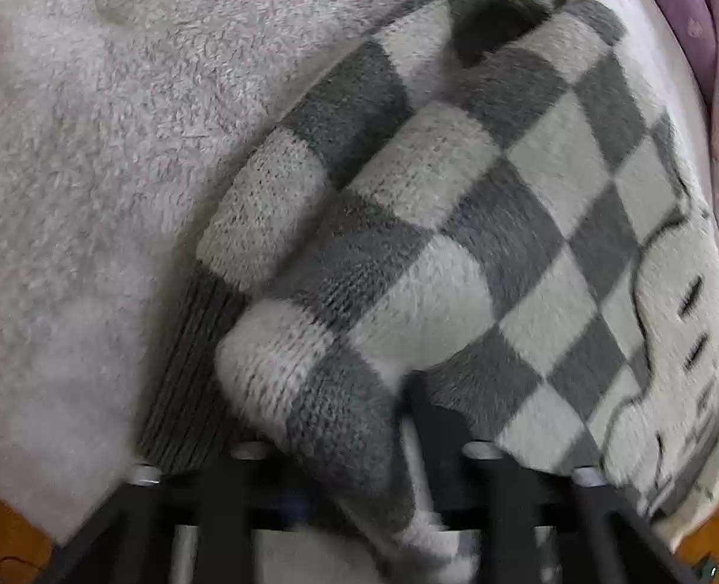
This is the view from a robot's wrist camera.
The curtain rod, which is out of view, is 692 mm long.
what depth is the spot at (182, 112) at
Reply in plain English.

I'd estimate 10.8 centimetres.

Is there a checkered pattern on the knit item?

Yes, there is

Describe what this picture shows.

A gray and off-white checkered knit garment with a white cartoon character on it lies bunched up on pale fuzzy fabric, with dark gripper jaws at the bottom of the view.

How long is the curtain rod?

The curtain rod is 692 mm long.

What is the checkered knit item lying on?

A pale, fuzzy fabric

